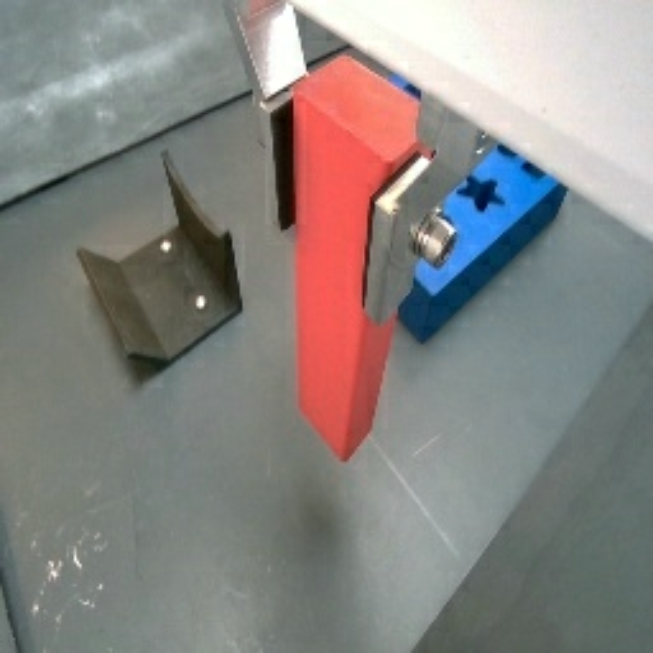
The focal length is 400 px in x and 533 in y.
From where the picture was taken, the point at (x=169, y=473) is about 12.0 in away.
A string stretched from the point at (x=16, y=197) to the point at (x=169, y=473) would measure 13.9 in.
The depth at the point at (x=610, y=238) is 17.0 in.
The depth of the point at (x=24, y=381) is 13.6 in.
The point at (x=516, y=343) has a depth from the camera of 14.4 in.
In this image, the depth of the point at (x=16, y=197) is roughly 18.3 in.
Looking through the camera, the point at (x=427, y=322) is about 13.6 in away.
